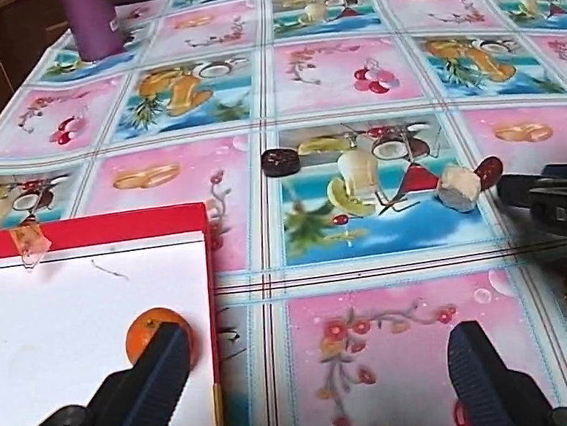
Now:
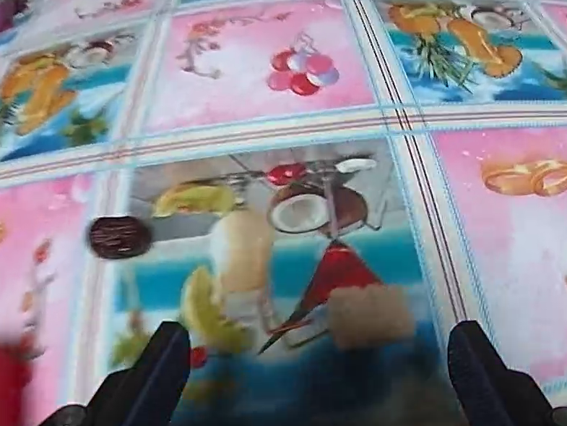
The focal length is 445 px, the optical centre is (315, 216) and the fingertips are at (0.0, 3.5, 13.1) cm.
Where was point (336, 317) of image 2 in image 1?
[420, 197]
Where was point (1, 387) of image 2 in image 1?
[209, 241]
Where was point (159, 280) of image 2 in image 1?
[308, 185]
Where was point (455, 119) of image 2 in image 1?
[474, 104]
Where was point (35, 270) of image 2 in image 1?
[213, 188]
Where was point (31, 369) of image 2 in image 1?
[222, 239]
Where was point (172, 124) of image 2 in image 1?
[296, 108]
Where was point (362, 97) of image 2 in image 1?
[416, 93]
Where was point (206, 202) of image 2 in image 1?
[333, 146]
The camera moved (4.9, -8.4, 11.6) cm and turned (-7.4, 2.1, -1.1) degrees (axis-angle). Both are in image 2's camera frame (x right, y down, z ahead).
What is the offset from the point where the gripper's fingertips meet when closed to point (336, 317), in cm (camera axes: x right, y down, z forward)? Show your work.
In image 1: (420, 197)
Lens distortion: small
Corrected for the turn = (420, 197) rotated by (7.4, -2.1, 1.1) degrees = (405, 141)
Disparity in y = 141 − 317 = -176 px
Pixels from centre = 141 − 216 = -75 px
Depth = (focal length × move down − pixels from centre × move ahead) ÷ disparity = (445 × (-8.4) − (-75) × 11.6) ÷ (-176) = (-3738 − (-870)) ÷ (-176) = -2868 ÷ (-176) = 16.3 cm
Right of the camera = (x − centre x) × depth ÷ focal length = (336 − 315) × 16.3 ÷ 445 = 0.8 cm
Down from the camera = (y − centre y) × depth ÷ focal length = (317 − 216) × 16.3 ÷ 445 = 3.7 cm
From the fingertips = (right, down, depth) − fingertips = (0.8, 3.7, 16.3) − (0.0, 3.5, 13.1) = (0.8, 0.2, 3.2) cm
Is that point where the fingertips would close? no
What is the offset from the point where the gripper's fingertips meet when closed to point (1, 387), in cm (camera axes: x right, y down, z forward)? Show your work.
In image 1: (209, 241)
Lens distortion: too large to triangulate
Estimated depth ≈ 12.7 cm
Right of the camera ≈ -11.8 cm
Down from the camera ≈ 6.4 cm
From the fingertips = (right, down, depth) − fingertips = (-11.8, 6.4, 12.7) − (0.0, 3.5, 13.1) = (-11.8, 2.9, -0.4) cm
Is that point where the fingertips would close? no
